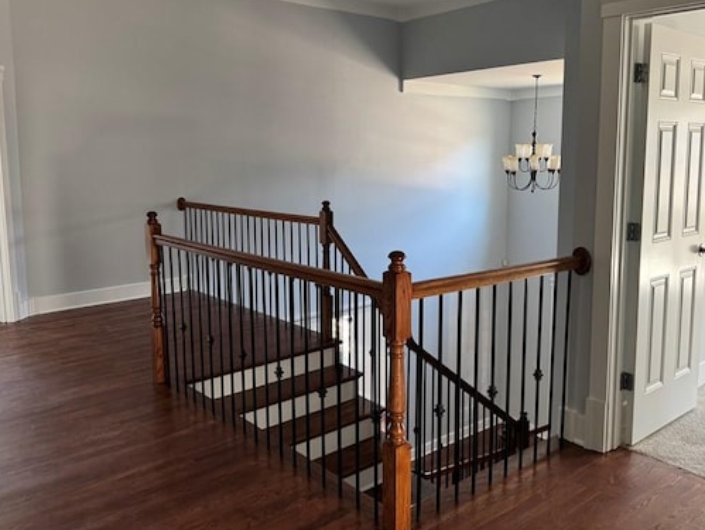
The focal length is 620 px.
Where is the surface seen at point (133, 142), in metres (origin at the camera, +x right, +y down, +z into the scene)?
(-1.89, -1.06, 5.35)

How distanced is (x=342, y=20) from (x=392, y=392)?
202 inches

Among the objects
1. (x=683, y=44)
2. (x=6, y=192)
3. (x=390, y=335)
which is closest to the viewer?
(x=390, y=335)

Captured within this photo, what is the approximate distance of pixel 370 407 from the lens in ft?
13.6

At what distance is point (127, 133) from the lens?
531 cm

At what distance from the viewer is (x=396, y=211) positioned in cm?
726

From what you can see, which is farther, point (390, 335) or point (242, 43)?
point (242, 43)

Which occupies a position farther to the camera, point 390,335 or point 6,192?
point 6,192

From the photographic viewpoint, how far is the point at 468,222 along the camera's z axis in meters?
8.07

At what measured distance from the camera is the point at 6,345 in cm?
444

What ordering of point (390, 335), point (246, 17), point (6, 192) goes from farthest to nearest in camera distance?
point (246, 17)
point (6, 192)
point (390, 335)

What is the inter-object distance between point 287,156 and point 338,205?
84cm

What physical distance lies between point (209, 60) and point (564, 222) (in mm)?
3461

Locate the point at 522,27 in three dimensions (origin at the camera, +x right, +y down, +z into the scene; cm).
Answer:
(160, -224, 576)

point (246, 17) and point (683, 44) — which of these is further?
point (246, 17)

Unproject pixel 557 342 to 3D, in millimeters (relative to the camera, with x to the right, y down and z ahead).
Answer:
(1517, 573, 4616)

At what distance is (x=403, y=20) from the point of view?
6883 mm

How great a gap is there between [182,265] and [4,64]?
7.17 ft

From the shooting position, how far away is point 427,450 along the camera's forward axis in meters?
7.18

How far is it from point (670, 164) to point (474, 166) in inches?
199

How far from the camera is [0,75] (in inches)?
182

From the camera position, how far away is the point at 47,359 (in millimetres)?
4154

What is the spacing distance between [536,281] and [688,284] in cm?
311
